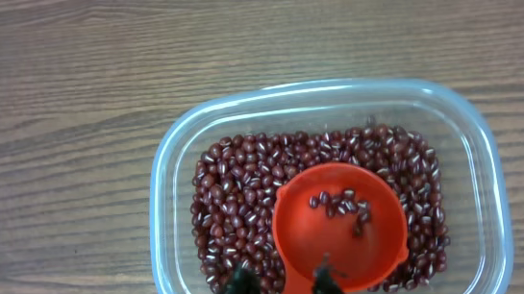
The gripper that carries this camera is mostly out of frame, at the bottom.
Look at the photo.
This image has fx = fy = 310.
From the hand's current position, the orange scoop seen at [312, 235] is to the right.
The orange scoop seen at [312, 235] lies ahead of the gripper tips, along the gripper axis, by 0.06 meters.
